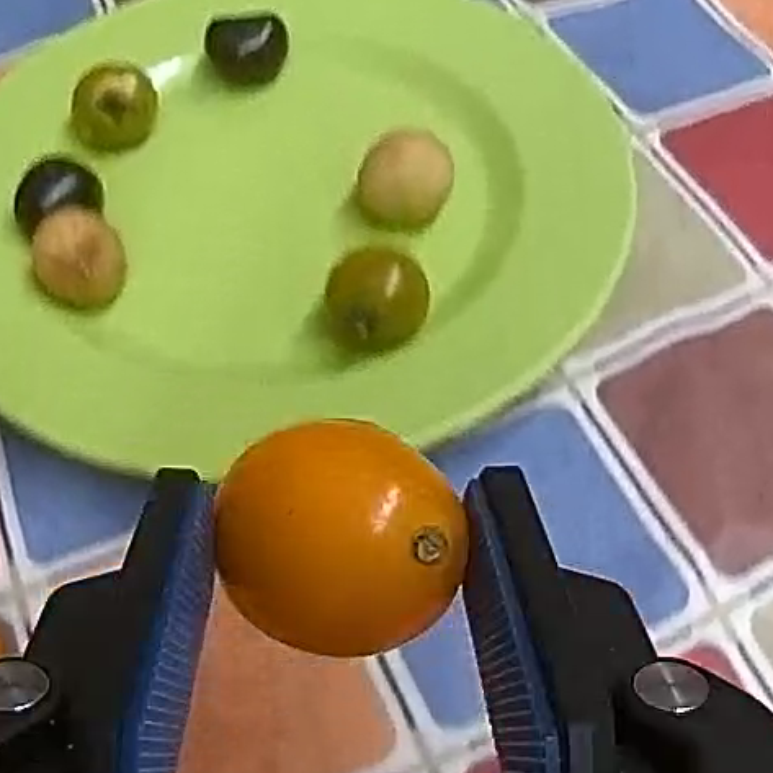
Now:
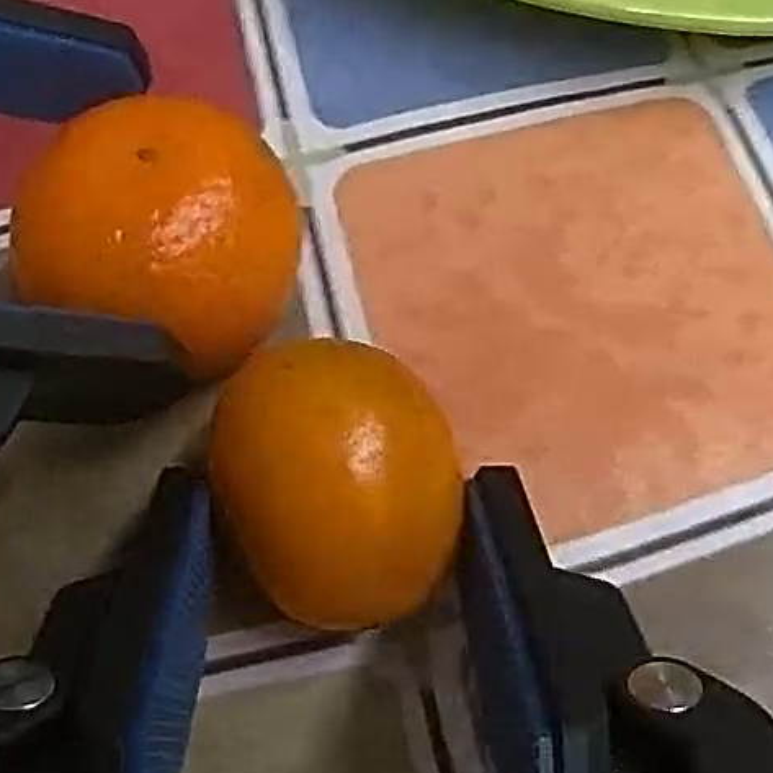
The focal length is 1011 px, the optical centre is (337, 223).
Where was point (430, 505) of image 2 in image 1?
out of view
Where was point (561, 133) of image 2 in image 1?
hidden
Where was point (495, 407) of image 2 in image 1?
hidden
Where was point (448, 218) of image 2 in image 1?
hidden
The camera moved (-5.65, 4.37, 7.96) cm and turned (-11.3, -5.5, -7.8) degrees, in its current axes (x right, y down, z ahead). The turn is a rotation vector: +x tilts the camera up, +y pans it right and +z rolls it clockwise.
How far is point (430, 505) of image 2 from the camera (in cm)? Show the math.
Same point in image 1: out of view, so can't triangulate
Estimated depth ≈ 11.1 cm
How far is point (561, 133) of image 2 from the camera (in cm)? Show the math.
Same point in image 1: hidden, so can't triangulate
Estimated depth ≈ 16.6 cm
